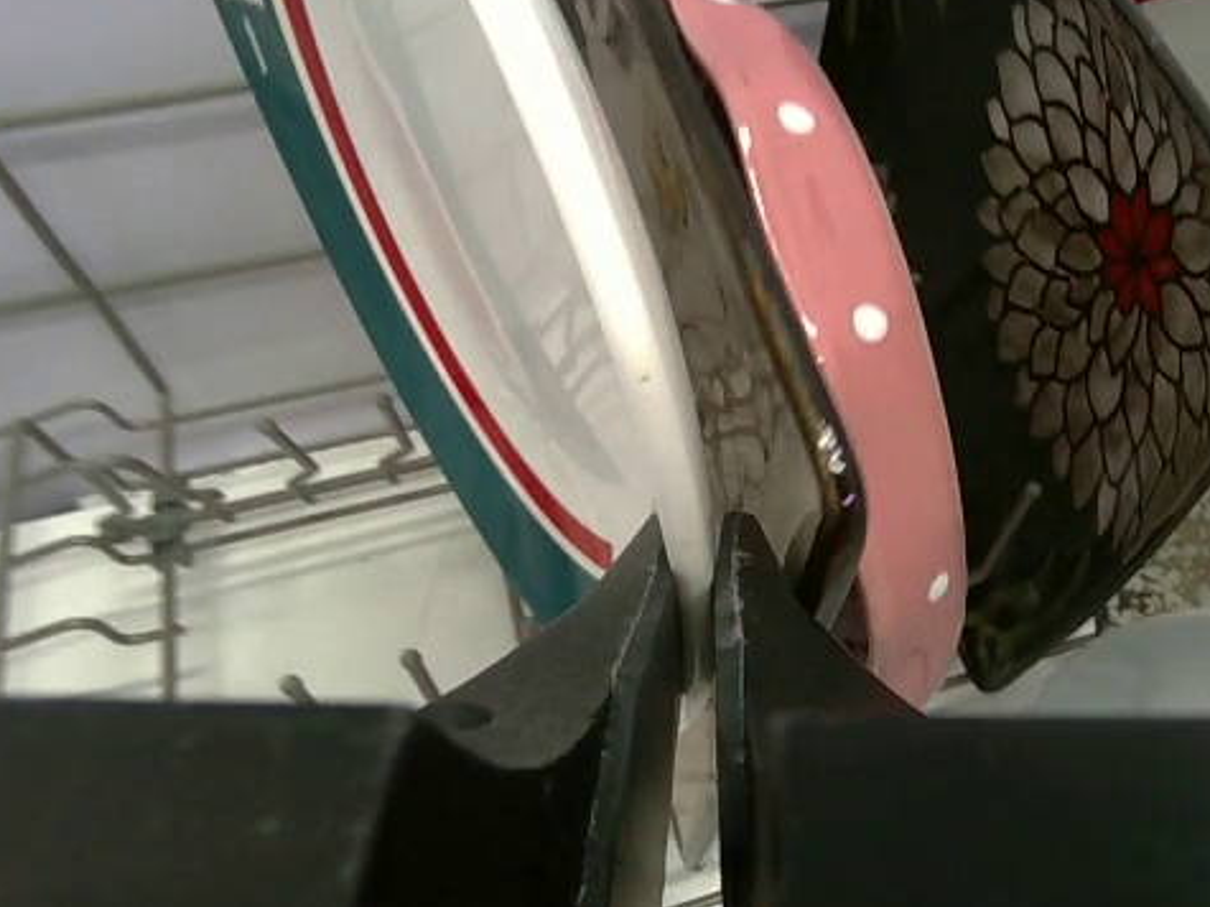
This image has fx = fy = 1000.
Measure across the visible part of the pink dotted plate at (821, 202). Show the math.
Real size ≈ 14.4 cm
Edge pixels: (749, 5), (949, 668)
Size in pixels = √((949 − 749)² + (668 − 5)²) = 693 px
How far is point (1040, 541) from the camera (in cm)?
27.5
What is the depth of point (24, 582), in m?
0.35
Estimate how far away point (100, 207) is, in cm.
29.8
